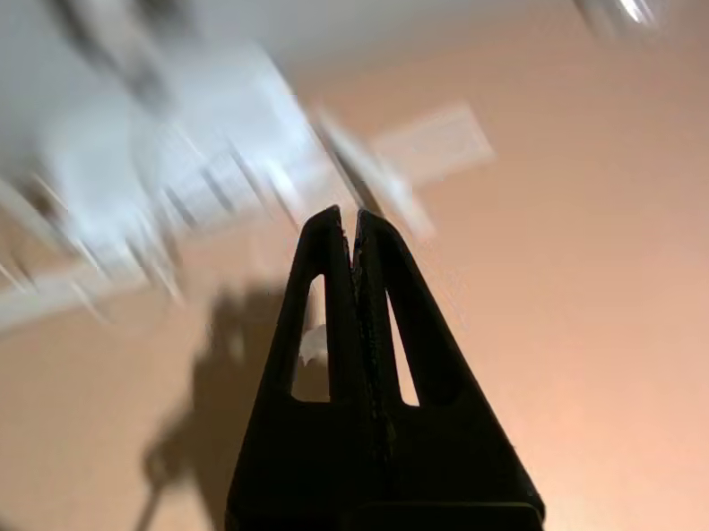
**Which is more close to camera, pixel [176, 312] or pixel [579, 8]?**
pixel [176, 312]

**distance from camera to pixel [27, 295], in millimetres?**
448

**Need depth of pixel [237, 247] from the camera. Report lengths in millimetres.**
461

**Tell me the distance between pixel [176, 312] and pixel [95, 229]. Report lengths in millimetres.**
106

